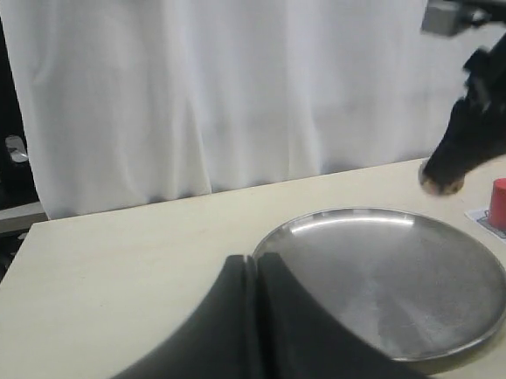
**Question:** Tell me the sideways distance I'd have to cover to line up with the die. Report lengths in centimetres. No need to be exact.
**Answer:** 16 cm to the right, more or less.

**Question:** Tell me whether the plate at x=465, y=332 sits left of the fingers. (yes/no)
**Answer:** no

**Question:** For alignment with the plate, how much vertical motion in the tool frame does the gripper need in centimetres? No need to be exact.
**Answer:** 17 cm down in the tool frame.

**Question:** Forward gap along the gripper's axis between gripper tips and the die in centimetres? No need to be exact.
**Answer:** That'd be 25 cm.

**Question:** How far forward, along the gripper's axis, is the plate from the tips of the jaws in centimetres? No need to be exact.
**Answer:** Approx. 20 cm.

